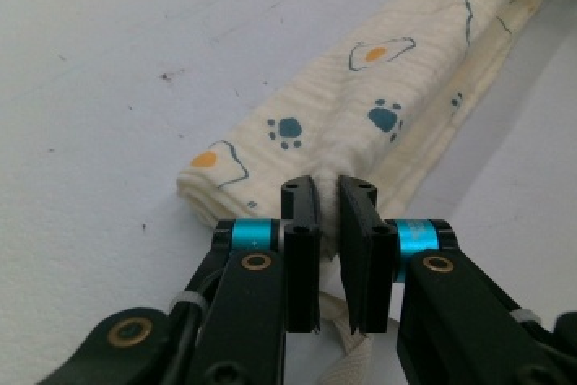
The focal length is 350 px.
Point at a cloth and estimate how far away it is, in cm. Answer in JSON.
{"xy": [361, 121], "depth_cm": 13.0}
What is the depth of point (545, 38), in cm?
23.8
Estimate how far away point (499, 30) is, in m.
0.220
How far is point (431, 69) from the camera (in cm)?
15.8
